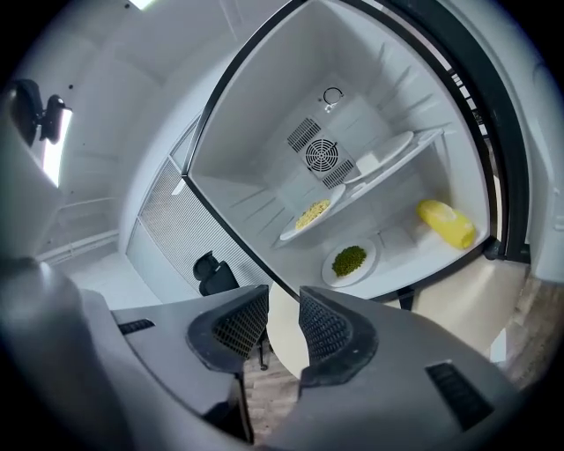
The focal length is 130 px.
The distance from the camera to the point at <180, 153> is 47.8 inches.
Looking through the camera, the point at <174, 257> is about 58.3 inches away.
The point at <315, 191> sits 14.4 inches from the camera.
